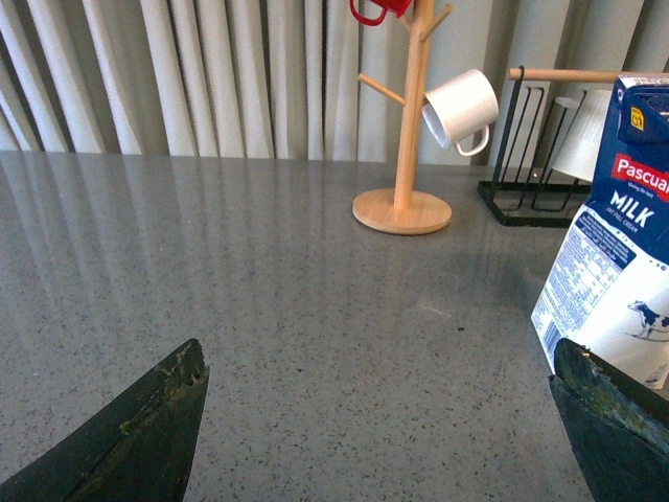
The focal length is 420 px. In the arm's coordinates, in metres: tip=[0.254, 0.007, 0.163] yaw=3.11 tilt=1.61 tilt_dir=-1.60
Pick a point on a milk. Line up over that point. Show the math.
Milk: pixel (618, 229)
Going straight down, the gripper lands: below the picture
Gap right in the picture ≈ 0.173 m
Gap up in the picture ≈ 0.162 m
Picture right, in the arm's axes = (cos(yaw), sin(yaw)) = (cos(3.11), sin(3.11)) = (-1.000, 0.032)
Picture up, in the arm's axes = (-sin(yaw), cos(yaw)) = (-0.032, -1.000)
Move = gap right * picture right + gap up * picture up = 0.173 * (-1.000, 0.032) + 0.162 * (-0.032, -1.000) = (-0.178, -0.156) m
Target = tip + move = (0.254, 0.007) + (-0.178, -0.156) = (0.076, -0.149) m
Length of the move = sqrt((-0.178)^2 + (-0.156)^2) = 0.237 m
Lined up before the move (within 0.02 m)? 0.237 >= 0.02, so no
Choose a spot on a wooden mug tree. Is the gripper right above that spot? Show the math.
Wooden mug tree: pixel (408, 116)
Going straight down, the gripper lands: below the picture
Gap right in the picture ≈ 0.074 m
Gap up in the picture ≈ 0.411 m
Picture right, in the arm's axes = (cos(yaw), sin(yaw)) = (cos(3.11), sin(3.11)) = (-1.000, 0.032)
Picture up, in the arm's axes = (-sin(yaw), cos(yaw)) = (-0.032, -1.000)
Move = gap right * picture right + gap up * picture up = 0.074 * (-1.000, 0.032) + 0.411 * (-0.032, -1.000) = (-0.087, -0.409) m
Target = tip + move = (0.254, 0.007) + (-0.087, -0.409) = (0.167, -0.402) m
Length of the move = sqrt((-0.087)^2 + (-0.409)^2) = 0.418 m
Lined up (within 0.02 m)? 0.418 >= 0.02, so no
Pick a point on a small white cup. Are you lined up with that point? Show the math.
Small white cup: pixel (460, 110)
Going straight down, the gripper lands: below the picture
Gap right in the picture ≈ 0.129 m
Gap up in the picture ≈ 0.395 m
Picture right, in the arm's axes = (cos(yaw), sin(yaw)) = (cos(3.11), sin(3.11)) = (-1.000, 0.032)
Picture up, in the arm's axes = (-sin(yaw), cos(yaw)) = (-0.032, -1.000)
Move = gap right * picture right + gap up * picture up = 0.129 * (-1.000, 0.032) + 0.395 * (-0.032, -1.000) = (-0.142, -0.391) m
Target = tip + move = (0.254, 0.007) + (-0.142, -0.391) = (0.112, -0.384) m
Length of the move = sqrt((-0.142)^2 + (-0.391)^2) = 0.416 m
Lined up (within 0.02 m)? 0.416 >= 0.02, so no
